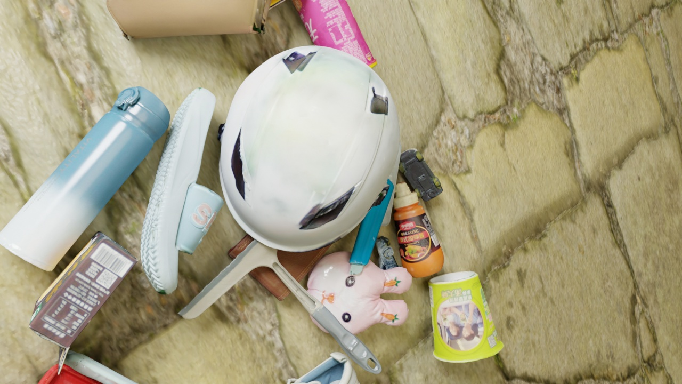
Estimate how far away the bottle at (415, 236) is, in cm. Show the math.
Edge pixels: (405, 182), (423, 277)
Physical size parallel to the image plane ≈ 15.2 cm
Apparent size = sqrt((423 - 405)^2 + (277 - 182)^2) = 97 px
Focal length ≈ 490 px
Depth = focal length * physical size / apparent size = 490 * 15.2 / 97 = 76.8 cm
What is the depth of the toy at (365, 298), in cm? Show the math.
Edge pixels: (306, 284), (411, 284)
Physical size parallel to the image plane ≈ 15.2 cm
Apparent size = 411 - 306 = 105 px
Depth = focal length * physical size / apparent size = 490 * 15.2 / 105 = 70.9 cm
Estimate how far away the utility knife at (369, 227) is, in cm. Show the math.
Edge pixels: (387, 179), (353, 275)
Physical size parallel to the image plane ≈ 14.5 cm
Apparent size = sqrt((387 - 353)^2 + (275 - 179)^2) = 102 px
Depth = focal length * physical size / apparent size = 490 * 14.5 / 102 = 69.7 cm
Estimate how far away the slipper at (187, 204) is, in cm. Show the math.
Edge pixels: (214, 94), (161, 294)
Physical size parallel to the image plane ≈ 24.4 cm
Apparent size = sqrt((214 - 161)^2 + (294 - 94)^2) = 207 px
Depth = focal length * physical size / apparent size = 490 * 24.4 / 207 = 57.8 cm
